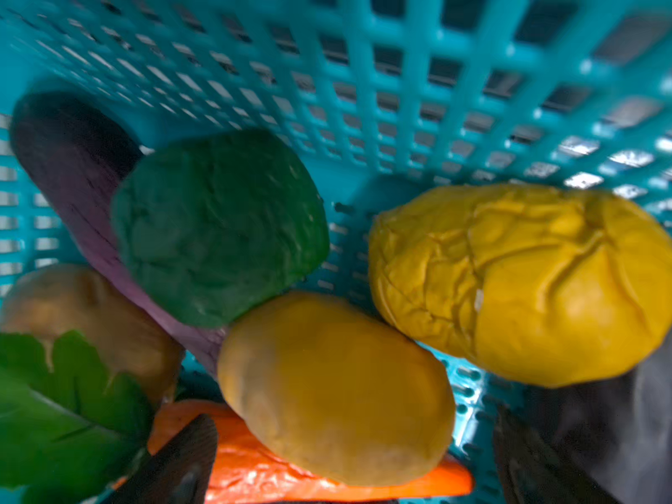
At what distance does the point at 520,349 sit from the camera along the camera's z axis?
0.066m

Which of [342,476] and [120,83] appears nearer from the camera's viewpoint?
[342,476]

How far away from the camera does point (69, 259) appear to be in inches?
6.32

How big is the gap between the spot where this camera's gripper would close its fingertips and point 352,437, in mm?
10

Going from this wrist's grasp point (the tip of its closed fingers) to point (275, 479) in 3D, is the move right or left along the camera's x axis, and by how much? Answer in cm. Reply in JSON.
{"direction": "left", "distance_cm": 2.7}

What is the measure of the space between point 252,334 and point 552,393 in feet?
0.355

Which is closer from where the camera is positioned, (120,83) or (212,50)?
(212,50)

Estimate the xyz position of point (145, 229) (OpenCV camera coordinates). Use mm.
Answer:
(-51, -5, 79)

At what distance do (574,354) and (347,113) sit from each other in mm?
78

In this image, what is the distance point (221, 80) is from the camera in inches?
3.27

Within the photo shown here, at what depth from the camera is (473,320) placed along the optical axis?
70 millimetres

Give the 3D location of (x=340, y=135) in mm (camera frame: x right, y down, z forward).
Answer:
(2, -35, 92)

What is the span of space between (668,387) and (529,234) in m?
0.069

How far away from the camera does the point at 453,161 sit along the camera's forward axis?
0.082 meters

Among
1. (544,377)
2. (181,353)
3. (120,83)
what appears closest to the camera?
(544,377)

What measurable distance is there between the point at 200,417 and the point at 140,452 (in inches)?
1.75

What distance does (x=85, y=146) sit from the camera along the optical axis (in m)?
0.116

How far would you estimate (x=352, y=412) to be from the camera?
0.273 feet

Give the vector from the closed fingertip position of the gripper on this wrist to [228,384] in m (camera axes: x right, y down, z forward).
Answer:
(-0.041, -0.011, 0.007)

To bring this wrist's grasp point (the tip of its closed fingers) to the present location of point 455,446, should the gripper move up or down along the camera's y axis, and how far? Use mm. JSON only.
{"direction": "down", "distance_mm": 39}

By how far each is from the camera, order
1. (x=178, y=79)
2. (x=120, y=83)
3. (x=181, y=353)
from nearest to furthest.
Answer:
(x=178, y=79) → (x=120, y=83) → (x=181, y=353)

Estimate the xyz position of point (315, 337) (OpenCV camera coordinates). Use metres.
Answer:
(-0.006, 0.026, 0.090)

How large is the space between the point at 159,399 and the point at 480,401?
0.485 feet

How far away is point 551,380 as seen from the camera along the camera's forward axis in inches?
2.69

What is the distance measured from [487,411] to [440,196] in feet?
0.353

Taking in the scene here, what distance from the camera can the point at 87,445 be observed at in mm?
99
